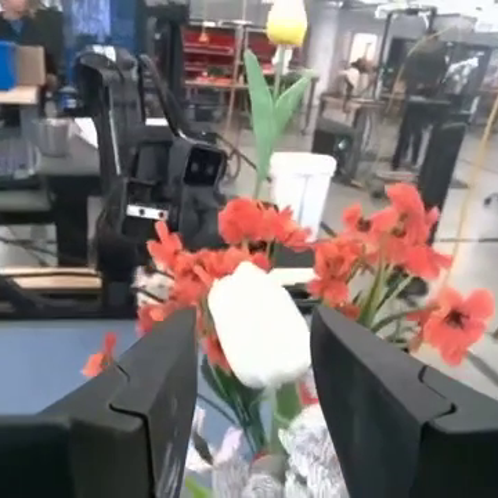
To line the gripper up with the white tulip located at [257, 327] in its own frame, it must move 1.2 inches down.
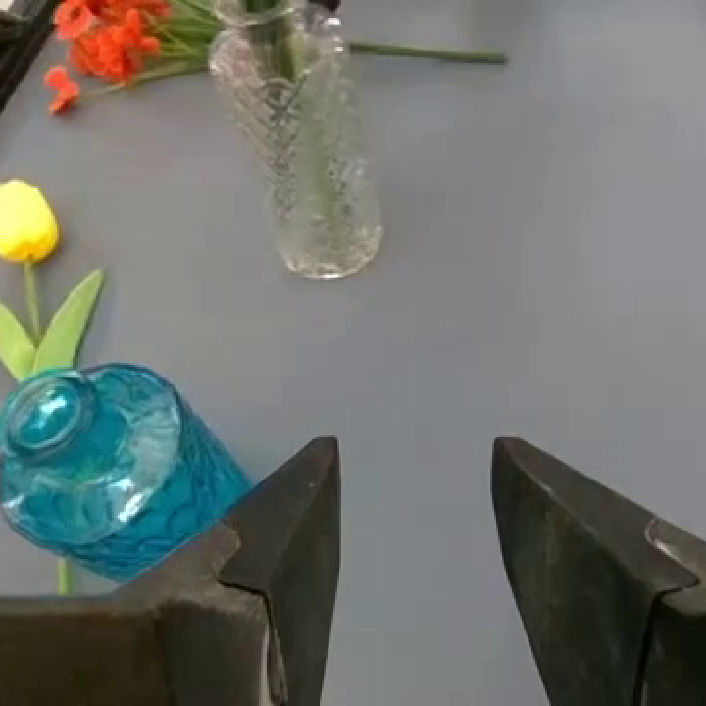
To line the gripper up with the small blue vase located at [97, 471] in its own frame, it must move 1.5 inches down.
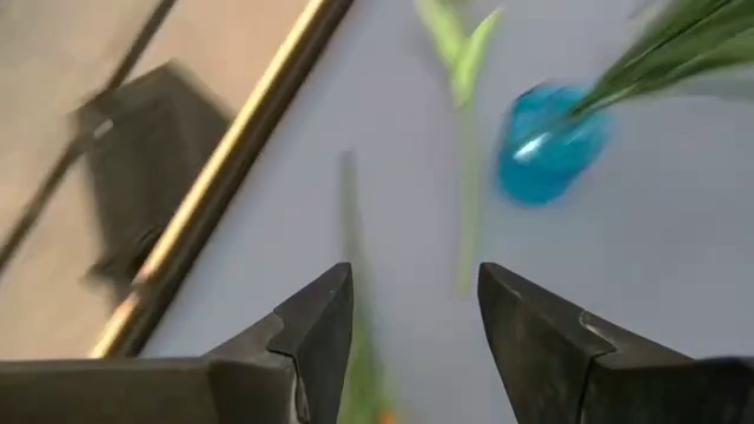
To line the gripper up with the blue vase in its own frame, it must move 0.8 inches up.
